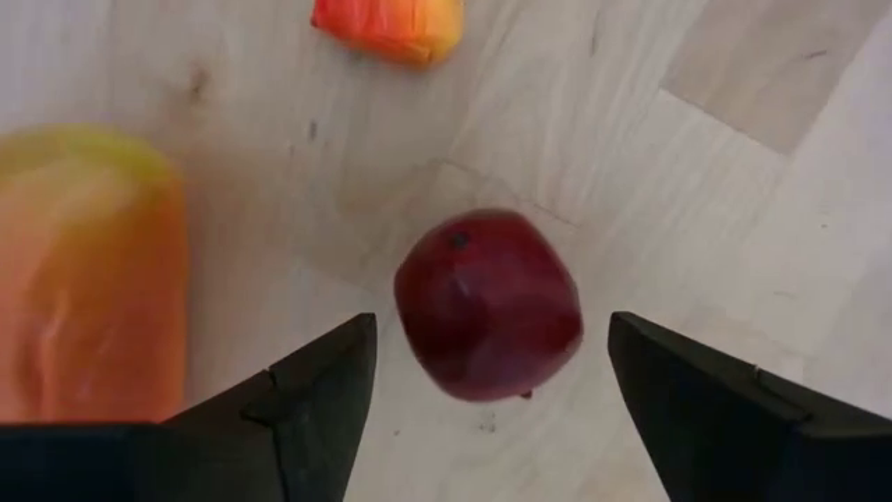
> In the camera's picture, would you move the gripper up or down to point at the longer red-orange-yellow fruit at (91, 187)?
Nudge it up.
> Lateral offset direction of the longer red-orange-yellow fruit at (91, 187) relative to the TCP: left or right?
From what I can see, left.
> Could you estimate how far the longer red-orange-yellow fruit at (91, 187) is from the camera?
0.10m, roughly.
